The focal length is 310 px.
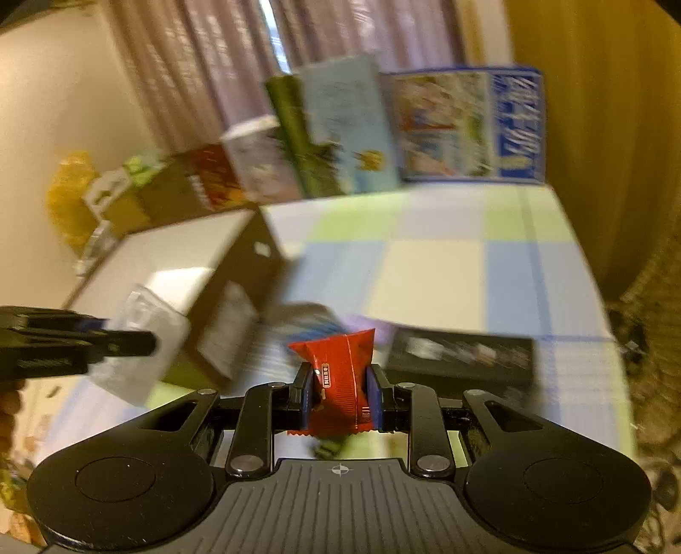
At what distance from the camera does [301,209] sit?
0.636 metres

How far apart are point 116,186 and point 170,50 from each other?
825mm

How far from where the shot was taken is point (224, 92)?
1.345 m

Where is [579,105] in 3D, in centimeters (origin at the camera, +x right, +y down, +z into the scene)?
(49.2, -39.1, 42.5)

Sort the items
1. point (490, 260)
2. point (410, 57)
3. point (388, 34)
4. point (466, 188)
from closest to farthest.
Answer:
point (490, 260) < point (466, 188) < point (388, 34) < point (410, 57)

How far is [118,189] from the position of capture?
51.34 inches

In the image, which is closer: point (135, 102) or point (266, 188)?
point (266, 188)

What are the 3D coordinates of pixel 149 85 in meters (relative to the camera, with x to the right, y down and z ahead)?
(-1.181, -1.294, 1.381)

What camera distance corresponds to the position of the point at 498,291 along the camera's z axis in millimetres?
361

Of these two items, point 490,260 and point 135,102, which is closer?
point 490,260

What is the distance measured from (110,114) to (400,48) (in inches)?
67.27

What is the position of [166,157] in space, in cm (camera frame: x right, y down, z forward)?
(-87.8, -69.7, 132.8)

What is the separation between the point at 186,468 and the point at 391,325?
311 millimetres

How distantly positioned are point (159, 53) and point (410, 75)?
1722mm

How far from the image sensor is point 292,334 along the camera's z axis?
325 millimetres

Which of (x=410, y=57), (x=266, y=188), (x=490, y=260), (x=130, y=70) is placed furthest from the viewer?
(x=130, y=70)

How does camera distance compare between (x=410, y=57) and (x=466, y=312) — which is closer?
(x=466, y=312)

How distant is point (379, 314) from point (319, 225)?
0.255 m

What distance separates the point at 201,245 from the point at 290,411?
505 millimetres

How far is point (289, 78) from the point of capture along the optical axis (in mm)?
458

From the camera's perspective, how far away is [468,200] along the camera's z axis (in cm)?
51.3

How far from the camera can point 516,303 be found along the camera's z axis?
1.121ft

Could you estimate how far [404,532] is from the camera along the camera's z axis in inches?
1.54
